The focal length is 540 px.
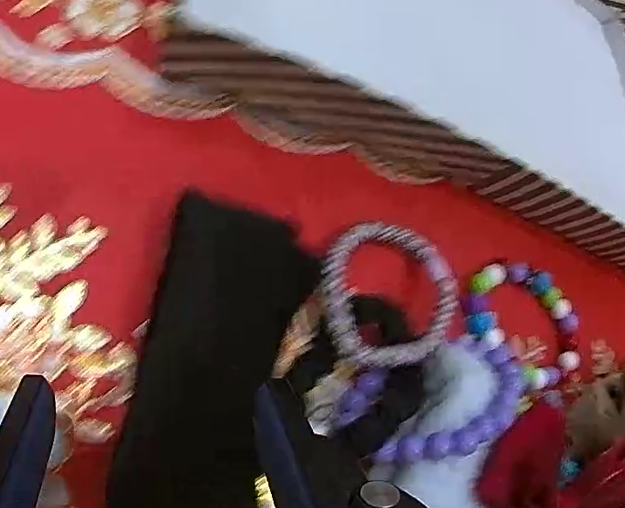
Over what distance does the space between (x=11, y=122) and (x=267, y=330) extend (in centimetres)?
11.7

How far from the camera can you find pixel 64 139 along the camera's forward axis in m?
0.175

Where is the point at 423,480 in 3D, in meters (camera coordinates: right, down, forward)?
(0.040, 0.071, 0.163)

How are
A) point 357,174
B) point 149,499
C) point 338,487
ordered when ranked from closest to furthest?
point 338,487 → point 149,499 → point 357,174

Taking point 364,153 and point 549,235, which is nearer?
point 364,153

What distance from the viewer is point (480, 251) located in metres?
0.242

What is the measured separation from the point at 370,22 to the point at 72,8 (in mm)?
141

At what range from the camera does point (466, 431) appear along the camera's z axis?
16.6cm

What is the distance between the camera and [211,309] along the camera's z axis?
0.152m

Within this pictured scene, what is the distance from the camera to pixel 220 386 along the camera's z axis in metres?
0.147

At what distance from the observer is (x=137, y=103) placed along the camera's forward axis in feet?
0.627

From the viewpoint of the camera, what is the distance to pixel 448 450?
0.164 m

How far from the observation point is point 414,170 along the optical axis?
0.777ft

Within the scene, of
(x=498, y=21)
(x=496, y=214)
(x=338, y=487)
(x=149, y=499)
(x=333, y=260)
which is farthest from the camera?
(x=498, y=21)

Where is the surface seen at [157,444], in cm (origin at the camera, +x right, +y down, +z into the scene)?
(-4.0, 5.2, 13.6)

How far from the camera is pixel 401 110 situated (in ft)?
0.646

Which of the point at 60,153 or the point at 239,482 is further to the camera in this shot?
the point at 60,153

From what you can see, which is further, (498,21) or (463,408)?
(498,21)

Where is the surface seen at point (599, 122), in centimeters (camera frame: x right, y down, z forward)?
(20.1, -8.5, 32.3)

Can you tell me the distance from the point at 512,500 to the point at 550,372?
77 millimetres

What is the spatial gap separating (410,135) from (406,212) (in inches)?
1.34

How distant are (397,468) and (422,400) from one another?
2.4cm

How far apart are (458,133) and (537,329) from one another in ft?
0.348
